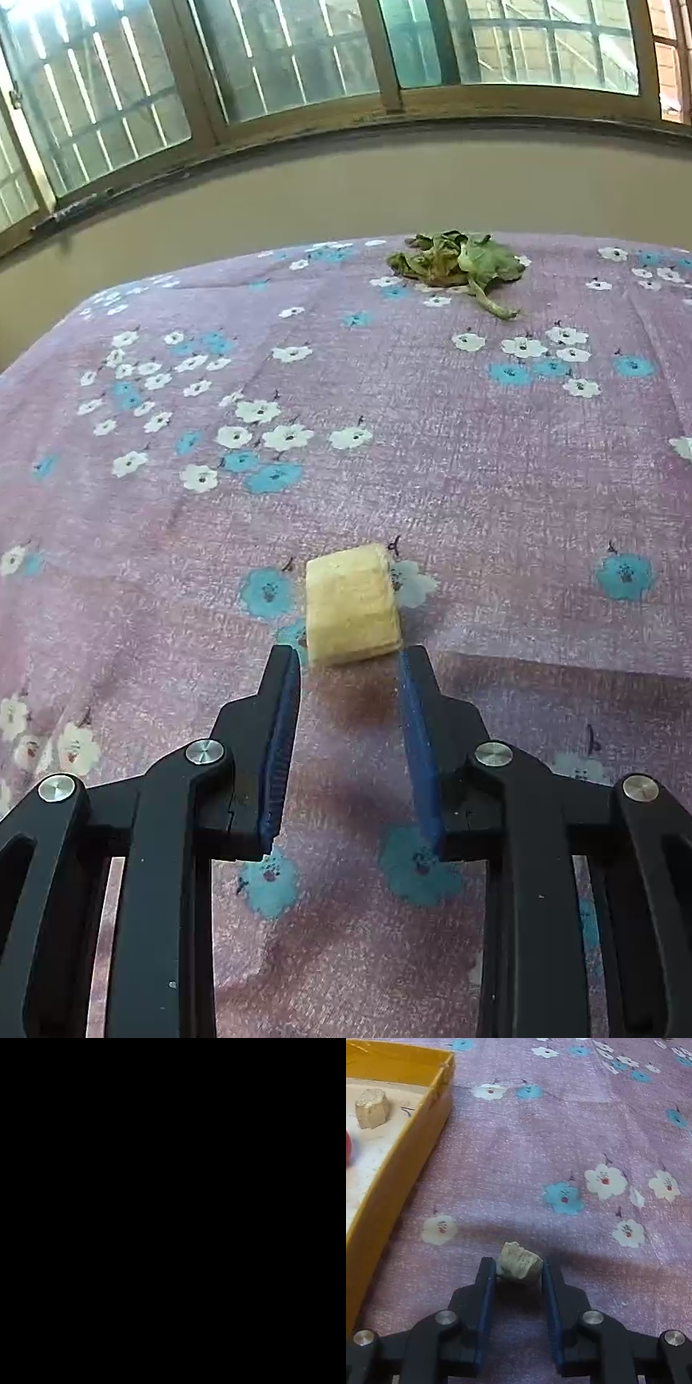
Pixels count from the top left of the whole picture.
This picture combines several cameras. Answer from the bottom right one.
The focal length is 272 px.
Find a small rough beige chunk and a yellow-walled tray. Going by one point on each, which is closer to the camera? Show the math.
Small rough beige chunk: pixel (519, 1267), depth ≈ 11.1 cm
Yellow-walled tray: pixel (416, 1173), depth ≈ 14.0 cm
Depths: 11.1 < 14.0
Closer: small rough beige chunk
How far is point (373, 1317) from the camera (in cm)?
10.6
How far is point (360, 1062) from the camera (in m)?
0.169
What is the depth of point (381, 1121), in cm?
16.4
